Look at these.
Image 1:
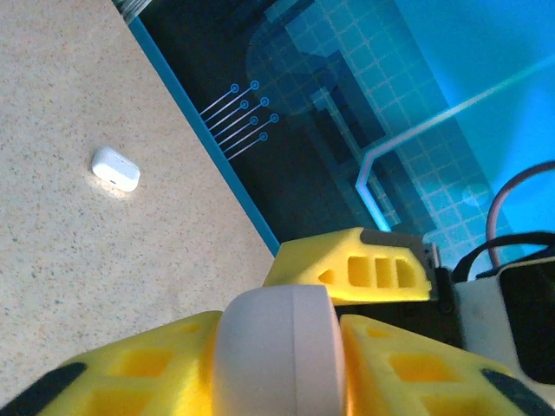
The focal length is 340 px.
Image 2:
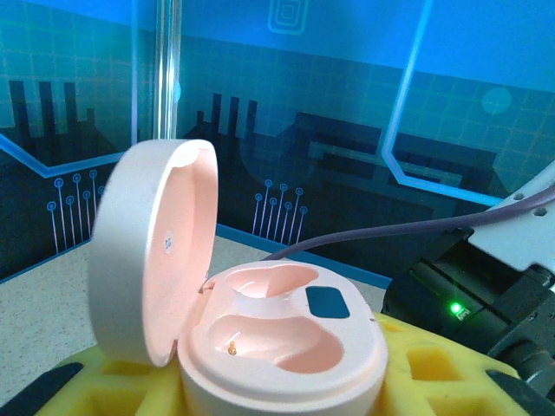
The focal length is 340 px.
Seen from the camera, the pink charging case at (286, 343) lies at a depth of 0.073 metres.
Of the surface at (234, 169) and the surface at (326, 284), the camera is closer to the surface at (326, 284).
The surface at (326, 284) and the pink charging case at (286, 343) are 0.021 metres apart.
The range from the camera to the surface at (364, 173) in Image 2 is 0.678 metres.
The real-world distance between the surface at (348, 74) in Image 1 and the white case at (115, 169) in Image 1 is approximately 0.419 metres.
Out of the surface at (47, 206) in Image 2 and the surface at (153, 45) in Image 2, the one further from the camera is the surface at (153, 45) in Image 2.
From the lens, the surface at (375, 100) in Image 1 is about 0.598 metres away.
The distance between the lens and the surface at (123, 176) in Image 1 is 0.418 metres.
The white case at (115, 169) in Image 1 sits 0.411 metres from the camera.
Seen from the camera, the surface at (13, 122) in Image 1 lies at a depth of 0.352 metres.
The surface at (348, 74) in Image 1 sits 0.597 metres from the camera.
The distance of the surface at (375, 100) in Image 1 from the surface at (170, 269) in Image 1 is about 0.443 metres.
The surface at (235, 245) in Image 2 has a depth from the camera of 0.734 metres.
